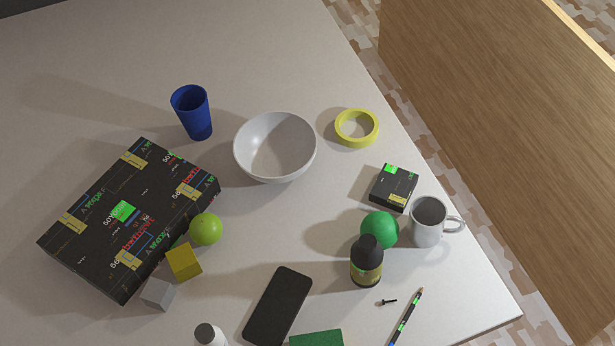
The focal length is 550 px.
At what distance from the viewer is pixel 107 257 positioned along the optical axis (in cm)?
101.2

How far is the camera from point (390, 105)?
2.045 m

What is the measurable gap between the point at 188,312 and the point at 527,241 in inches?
40.25

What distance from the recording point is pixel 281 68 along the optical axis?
1.331 m

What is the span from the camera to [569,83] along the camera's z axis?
117.5 cm

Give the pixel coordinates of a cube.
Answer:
(183,262)

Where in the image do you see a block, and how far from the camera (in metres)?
[158, 294], 0.976 metres

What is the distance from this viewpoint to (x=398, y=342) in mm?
943

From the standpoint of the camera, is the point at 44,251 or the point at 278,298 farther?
the point at 44,251

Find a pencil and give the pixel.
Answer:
(405, 317)

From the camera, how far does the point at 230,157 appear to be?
1188 mm

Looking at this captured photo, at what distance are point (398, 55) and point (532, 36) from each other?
2.618 feet

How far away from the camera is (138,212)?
1.062 metres

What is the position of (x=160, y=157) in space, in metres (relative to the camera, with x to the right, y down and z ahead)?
(-0.303, -0.032, 1.135)

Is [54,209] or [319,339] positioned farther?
[54,209]

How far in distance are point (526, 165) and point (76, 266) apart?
1.103m

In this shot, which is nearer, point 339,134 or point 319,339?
point 319,339

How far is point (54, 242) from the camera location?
103.6 centimetres

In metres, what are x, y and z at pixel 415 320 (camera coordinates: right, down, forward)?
(0.189, 0.257, 0.963)

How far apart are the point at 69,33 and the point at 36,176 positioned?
457mm
